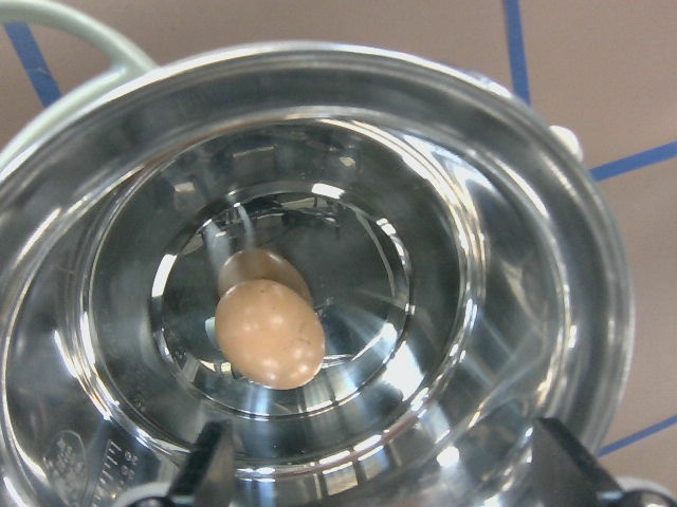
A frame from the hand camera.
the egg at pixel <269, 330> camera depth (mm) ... 218
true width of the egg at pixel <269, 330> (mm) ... 55
